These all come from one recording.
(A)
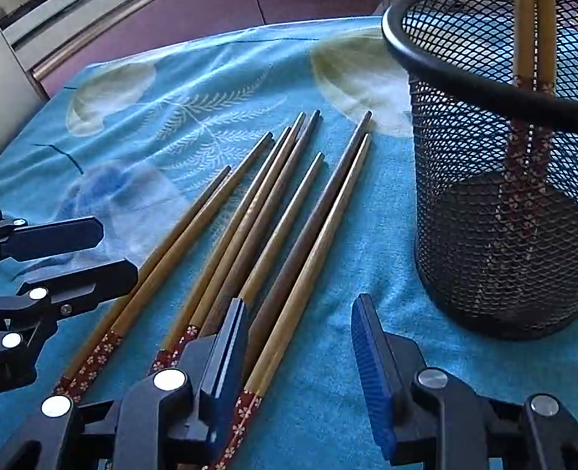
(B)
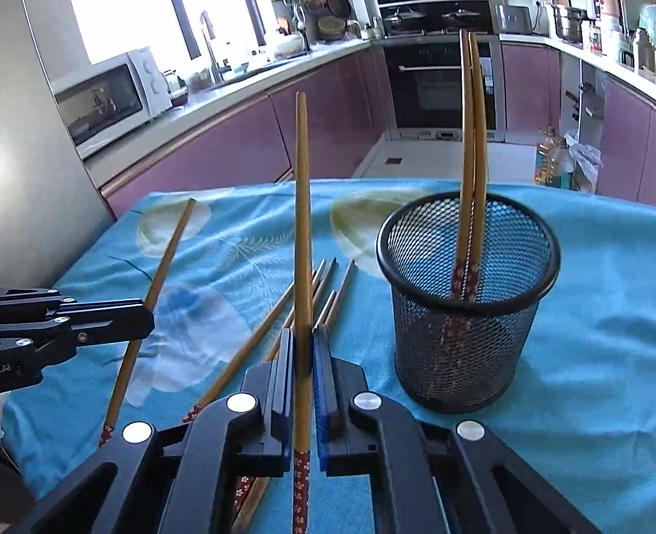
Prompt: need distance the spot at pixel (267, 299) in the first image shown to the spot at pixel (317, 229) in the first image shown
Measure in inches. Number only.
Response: 1.7

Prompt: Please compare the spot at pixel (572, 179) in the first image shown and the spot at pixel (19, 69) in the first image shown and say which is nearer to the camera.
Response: spot at pixel (572, 179) in the first image shown

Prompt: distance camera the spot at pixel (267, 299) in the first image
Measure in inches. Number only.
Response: 6.3

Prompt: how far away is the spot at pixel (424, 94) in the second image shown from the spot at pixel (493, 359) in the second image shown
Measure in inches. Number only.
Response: 98.9

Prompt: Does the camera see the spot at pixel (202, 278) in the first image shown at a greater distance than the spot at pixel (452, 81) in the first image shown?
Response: Yes

